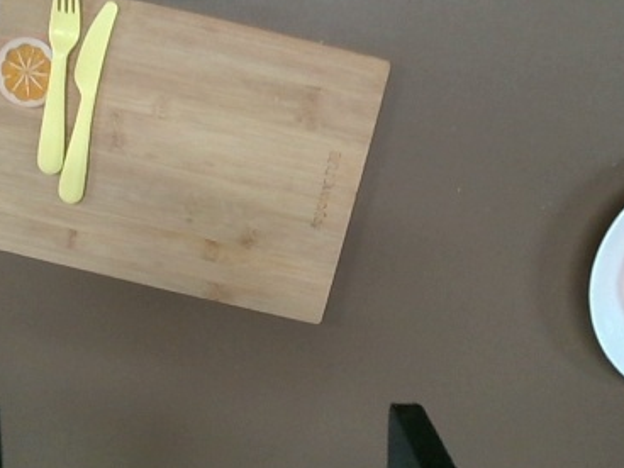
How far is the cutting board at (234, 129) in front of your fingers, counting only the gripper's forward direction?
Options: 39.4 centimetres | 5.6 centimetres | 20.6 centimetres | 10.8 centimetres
39.4 centimetres
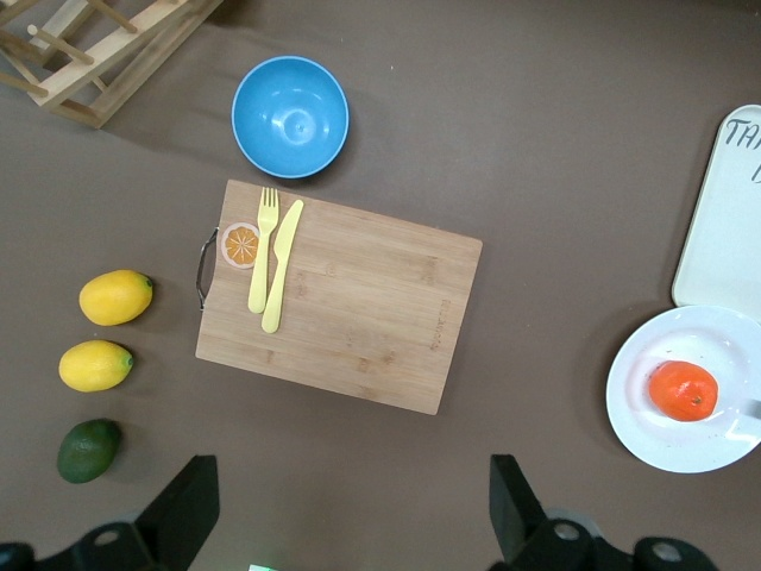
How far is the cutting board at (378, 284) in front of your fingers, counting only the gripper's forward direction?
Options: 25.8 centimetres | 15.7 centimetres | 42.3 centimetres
42.3 centimetres
